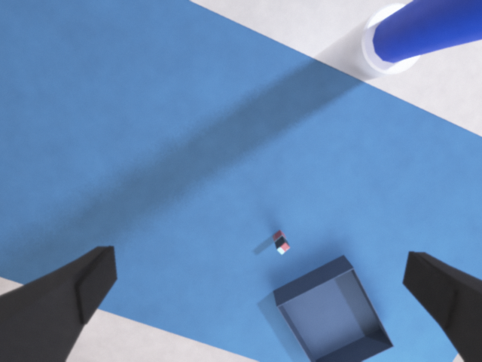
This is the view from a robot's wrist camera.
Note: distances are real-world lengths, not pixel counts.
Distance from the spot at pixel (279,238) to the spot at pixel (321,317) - 18.5 cm
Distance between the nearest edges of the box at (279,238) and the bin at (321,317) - 7.9 cm
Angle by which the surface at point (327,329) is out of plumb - 90°
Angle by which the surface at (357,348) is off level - 90°
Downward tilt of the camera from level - 77°
